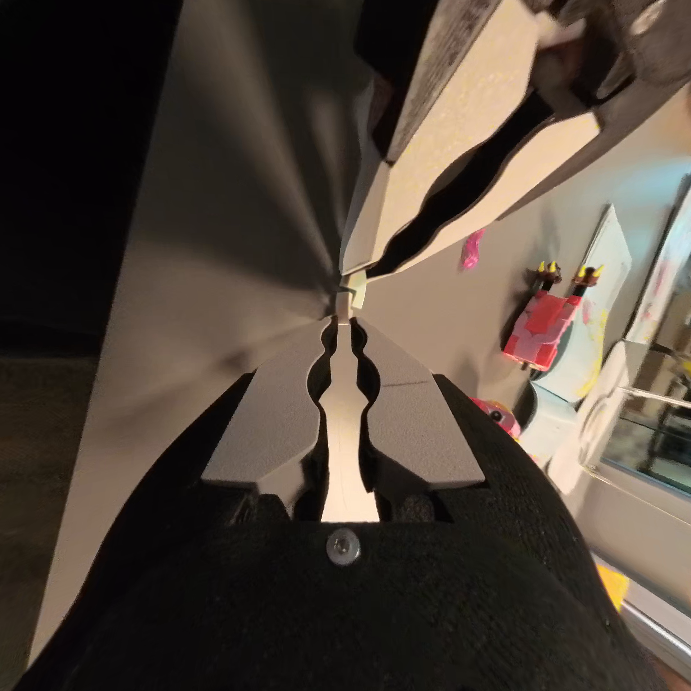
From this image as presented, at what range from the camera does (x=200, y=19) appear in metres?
0.098

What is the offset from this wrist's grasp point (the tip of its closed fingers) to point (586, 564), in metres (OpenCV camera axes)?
(0.043, 0.052, -0.102)

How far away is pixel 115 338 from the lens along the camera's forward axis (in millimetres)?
108

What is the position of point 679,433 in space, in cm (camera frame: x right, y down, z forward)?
(539.6, 142.2, 468.6)

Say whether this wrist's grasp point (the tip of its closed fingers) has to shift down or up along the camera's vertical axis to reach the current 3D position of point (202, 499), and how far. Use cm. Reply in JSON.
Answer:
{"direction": "down", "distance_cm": 4.6}

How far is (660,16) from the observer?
68mm

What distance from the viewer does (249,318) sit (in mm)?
132

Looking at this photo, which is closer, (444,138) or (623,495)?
(444,138)

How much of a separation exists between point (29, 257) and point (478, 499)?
0.221m

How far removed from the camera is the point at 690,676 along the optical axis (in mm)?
1708

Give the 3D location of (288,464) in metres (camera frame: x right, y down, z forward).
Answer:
(-0.013, 0.028, 0.068)

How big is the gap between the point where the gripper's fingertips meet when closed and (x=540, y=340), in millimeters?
175

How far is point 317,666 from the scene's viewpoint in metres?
0.038

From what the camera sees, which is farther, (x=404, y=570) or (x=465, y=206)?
(x=465, y=206)

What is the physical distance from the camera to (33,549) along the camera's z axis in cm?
66.4

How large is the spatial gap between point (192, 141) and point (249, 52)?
0.132 ft

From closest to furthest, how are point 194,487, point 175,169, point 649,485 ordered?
point 194,487 → point 175,169 → point 649,485

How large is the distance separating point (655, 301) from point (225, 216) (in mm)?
634

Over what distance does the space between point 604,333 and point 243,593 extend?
0.472 meters

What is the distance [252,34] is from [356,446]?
0.203 metres

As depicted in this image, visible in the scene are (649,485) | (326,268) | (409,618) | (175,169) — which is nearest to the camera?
(409,618)

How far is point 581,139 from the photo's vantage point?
0.320 ft

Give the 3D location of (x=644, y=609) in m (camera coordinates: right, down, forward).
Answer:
(2.797, 2.471, 2.710)

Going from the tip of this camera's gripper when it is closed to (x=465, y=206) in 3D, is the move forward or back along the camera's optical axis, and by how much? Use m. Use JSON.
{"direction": "back", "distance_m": 0.040}

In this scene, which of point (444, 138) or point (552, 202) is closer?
point (444, 138)

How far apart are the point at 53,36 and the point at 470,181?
0.160 metres

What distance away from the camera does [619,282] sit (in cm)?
35.9
